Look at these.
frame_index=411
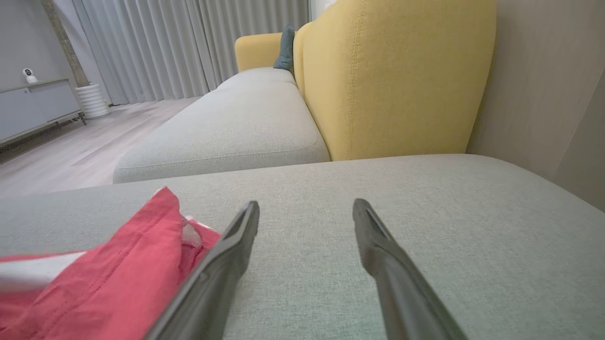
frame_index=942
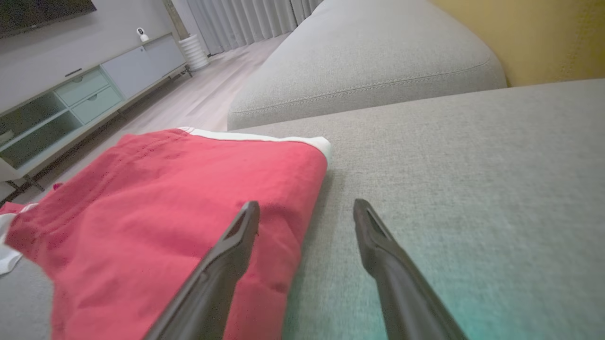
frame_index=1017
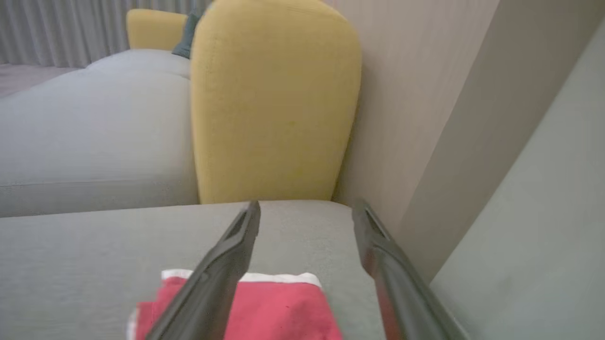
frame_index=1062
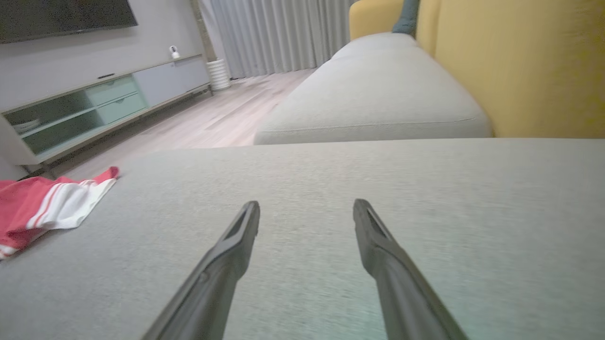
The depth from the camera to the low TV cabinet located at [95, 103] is 5.8 feet.
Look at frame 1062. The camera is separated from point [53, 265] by 0.8 feet.
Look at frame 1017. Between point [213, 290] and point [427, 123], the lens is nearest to point [213, 290].
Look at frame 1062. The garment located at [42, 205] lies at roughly 1.0 feet from the camera.
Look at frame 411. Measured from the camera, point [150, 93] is 11.1 feet away.
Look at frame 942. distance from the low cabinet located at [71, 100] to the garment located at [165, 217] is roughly 7.8 feet
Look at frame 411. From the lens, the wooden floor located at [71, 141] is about 6.6 feet away.
